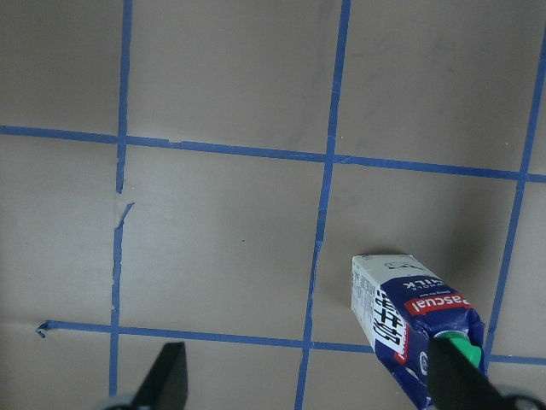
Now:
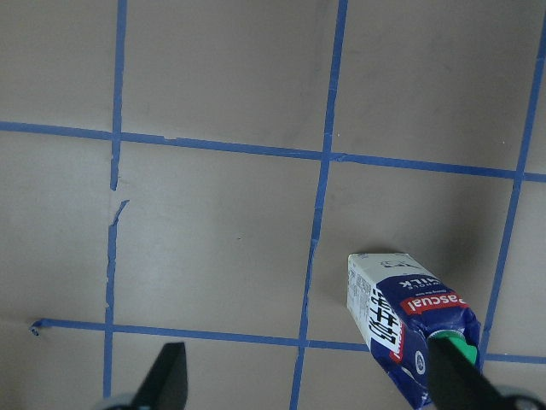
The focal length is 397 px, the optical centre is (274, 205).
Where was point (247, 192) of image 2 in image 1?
[252, 194]
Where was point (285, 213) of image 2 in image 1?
[289, 216]
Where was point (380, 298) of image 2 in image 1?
[384, 299]
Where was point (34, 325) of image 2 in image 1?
[41, 327]
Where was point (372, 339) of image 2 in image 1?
[376, 340]
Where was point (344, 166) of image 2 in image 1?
[347, 169]
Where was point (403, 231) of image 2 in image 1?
[406, 233]
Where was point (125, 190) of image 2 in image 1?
[131, 193]
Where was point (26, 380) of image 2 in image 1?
[32, 382]
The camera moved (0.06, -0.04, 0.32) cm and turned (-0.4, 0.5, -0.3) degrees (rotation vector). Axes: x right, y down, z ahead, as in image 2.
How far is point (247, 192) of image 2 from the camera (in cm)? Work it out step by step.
In image 1: (252, 194)
Lens distortion: small
With the camera's turn undone = (252, 194) rotated by (0.4, -0.5, 0.3) degrees = (249, 191)
Shift in x = 249 - 247 = 2 px, too small to triangulate
Depth by eye ≈ 47.2 cm
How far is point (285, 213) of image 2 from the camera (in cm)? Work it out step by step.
In image 1: (289, 216)
Lens distortion: small
With the camera's turn undone = (289, 216) rotated by (0.4, -0.5, 0.3) degrees = (285, 213)
Shift in x = 285 - 285 = 0 px, too small to triangulate
Depth by eye ≈ 47.7 cm
